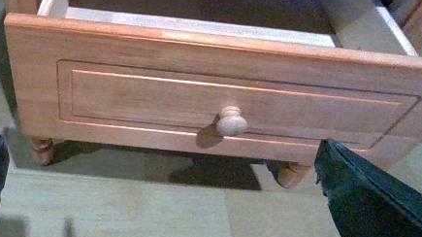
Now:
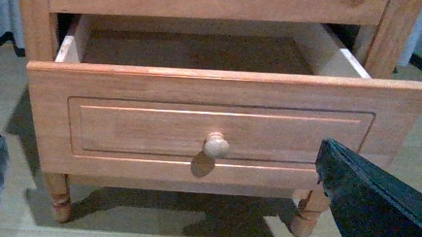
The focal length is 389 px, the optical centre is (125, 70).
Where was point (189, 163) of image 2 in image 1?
[195, 134]
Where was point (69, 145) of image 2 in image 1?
[56, 110]
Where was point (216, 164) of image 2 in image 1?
[225, 137]
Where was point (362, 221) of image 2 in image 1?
on the gripper
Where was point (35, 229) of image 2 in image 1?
[14, 172]
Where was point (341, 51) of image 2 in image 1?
[378, 11]
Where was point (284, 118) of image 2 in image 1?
[314, 95]
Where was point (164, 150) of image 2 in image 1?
[168, 120]
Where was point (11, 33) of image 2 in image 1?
out of view
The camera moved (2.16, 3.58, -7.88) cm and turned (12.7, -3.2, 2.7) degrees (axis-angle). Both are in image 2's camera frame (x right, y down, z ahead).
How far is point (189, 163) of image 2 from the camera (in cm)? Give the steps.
Match in image 1: (195, 134)
Lens distortion: small
With the camera's turn undone = (195, 134) rotated by (-12.7, 3.2, -2.7) degrees = (228, 225)
Shift in y = 225 − 163 = 62 px
Pixels from centre = 225 − 70 = 155 px
Depth = (focal length × move down − pixels from centre × move ahead) / shift = (389 × 3.58 − 155 × (-7.88)) / 62 = (1392.62 − (-1221.4)) / 62 = 2614.02 / 62 = 42.2 cm
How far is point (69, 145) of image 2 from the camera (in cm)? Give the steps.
Match in image 1: (56, 110)
Lens distortion: small
With the camera's turn undone = (56, 110) rotated by (-12.7, 3.2, -2.7) degrees = (80, 203)
Shift in y = 203 − 145 = 58 px
Pixels from centre = 203 − 70 = 133 px
Depth = (focal length × move down − pixels from centre × move ahead) / shift = (389 × 3.58 − 133 × (-7.88)) / 58 = (1392.62 − (-1048.04)) / 58 = 2440.66 / 58 = 42.1 cm
